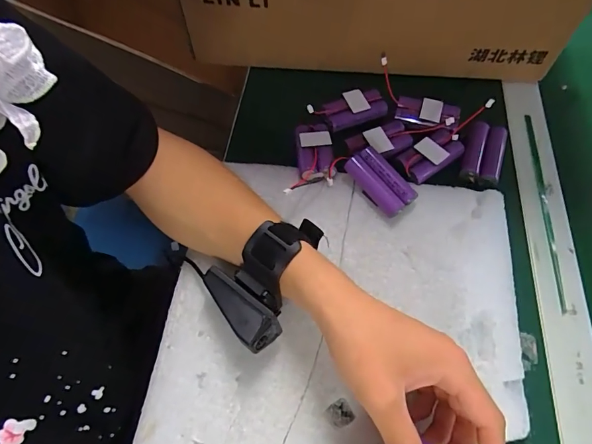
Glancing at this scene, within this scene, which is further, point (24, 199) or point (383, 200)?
point (383, 200)

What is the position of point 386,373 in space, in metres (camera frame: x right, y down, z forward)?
(0.052, 0.087, 0.224)

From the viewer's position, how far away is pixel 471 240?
13.70 inches

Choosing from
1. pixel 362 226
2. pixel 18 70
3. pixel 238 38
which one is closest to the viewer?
pixel 18 70

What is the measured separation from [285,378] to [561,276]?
0.254m

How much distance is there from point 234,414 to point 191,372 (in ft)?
0.147

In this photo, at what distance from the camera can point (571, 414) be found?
28.8cm

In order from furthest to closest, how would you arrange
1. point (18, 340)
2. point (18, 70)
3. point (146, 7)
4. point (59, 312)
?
point (146, 7), point (59, 312), point (18, 340), point (18, 70)

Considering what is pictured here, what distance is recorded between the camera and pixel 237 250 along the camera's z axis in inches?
11.88

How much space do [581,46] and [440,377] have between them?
613 millimetres

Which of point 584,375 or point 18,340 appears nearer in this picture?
point 18,340

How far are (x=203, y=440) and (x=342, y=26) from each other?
46.1 centimetres

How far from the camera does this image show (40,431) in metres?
0.251

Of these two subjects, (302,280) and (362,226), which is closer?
(302,280)

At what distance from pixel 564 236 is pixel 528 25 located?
0.824 ft

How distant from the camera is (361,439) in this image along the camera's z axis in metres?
0.278

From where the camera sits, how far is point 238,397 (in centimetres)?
28.7

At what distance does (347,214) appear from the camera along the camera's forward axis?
1.177ft

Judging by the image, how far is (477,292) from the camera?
326 millimetres

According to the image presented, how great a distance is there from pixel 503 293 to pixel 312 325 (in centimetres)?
16.3

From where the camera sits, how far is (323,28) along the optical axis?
47.1 cm

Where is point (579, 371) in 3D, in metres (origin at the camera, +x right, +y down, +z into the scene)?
(0.223, 0.118, 0.305)

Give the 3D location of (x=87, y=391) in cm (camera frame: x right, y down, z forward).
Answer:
(-14.7, 12.0, 27.3)
